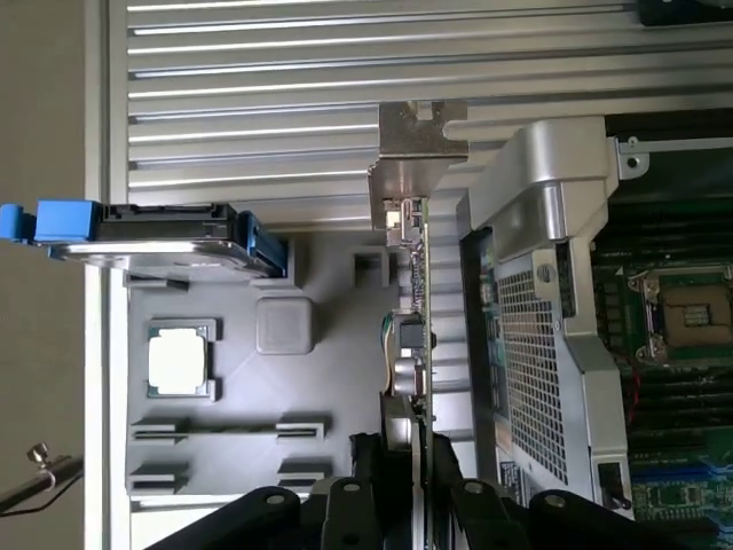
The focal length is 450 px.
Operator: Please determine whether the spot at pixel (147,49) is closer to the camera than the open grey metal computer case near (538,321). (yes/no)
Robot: No
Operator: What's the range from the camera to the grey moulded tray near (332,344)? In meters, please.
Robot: ~0.364 meters
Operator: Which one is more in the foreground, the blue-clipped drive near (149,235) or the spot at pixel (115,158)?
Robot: The blue-clipped drive near (149,235)
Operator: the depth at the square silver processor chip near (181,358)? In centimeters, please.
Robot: ~34.8 centimeters
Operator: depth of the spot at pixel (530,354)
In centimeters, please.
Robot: ~26.2 centimeters
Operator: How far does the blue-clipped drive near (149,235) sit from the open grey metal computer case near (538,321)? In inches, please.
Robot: ~8.2 inches
